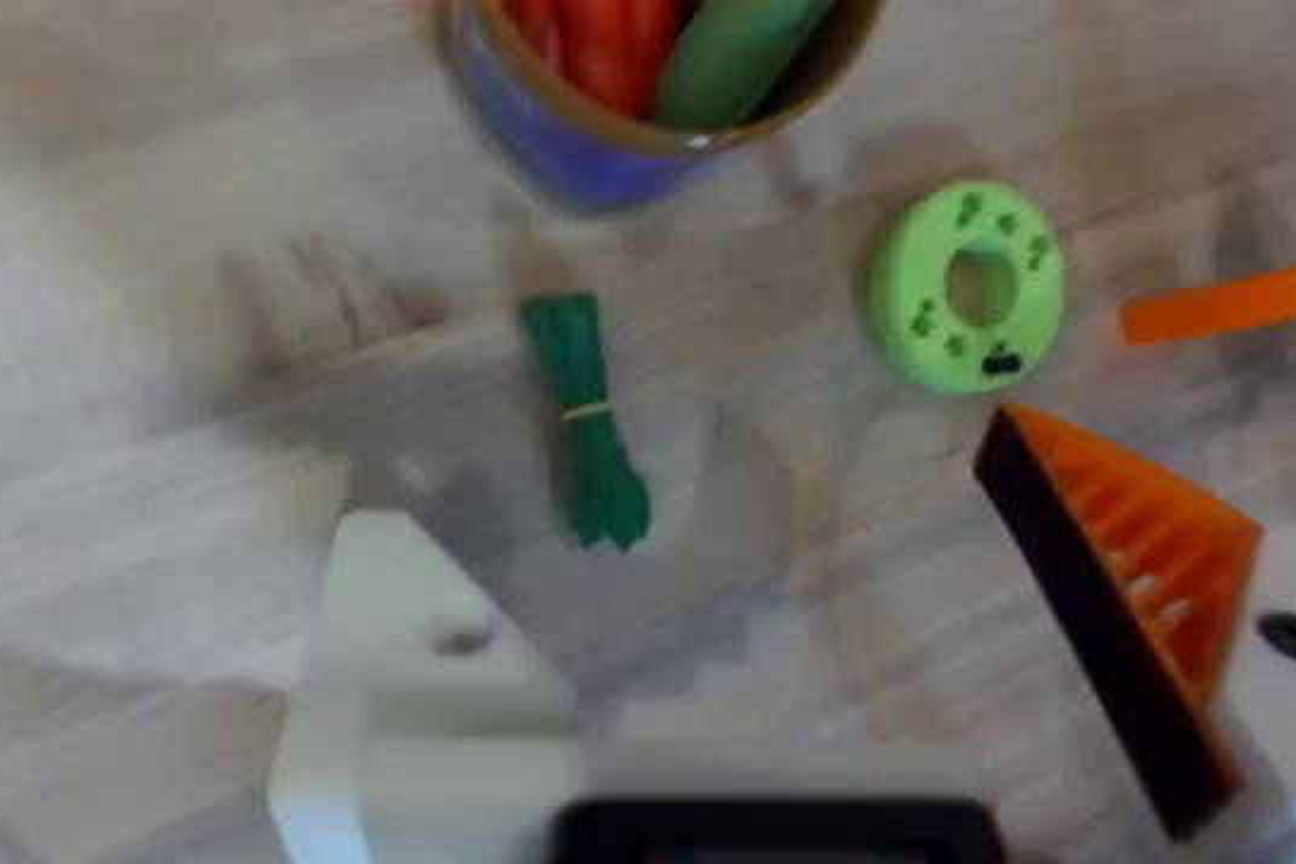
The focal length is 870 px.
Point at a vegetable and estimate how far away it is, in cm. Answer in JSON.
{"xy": [584, 450], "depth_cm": 34.8}
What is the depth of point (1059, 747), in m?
0.400
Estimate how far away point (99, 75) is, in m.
0.322
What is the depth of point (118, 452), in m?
0.314
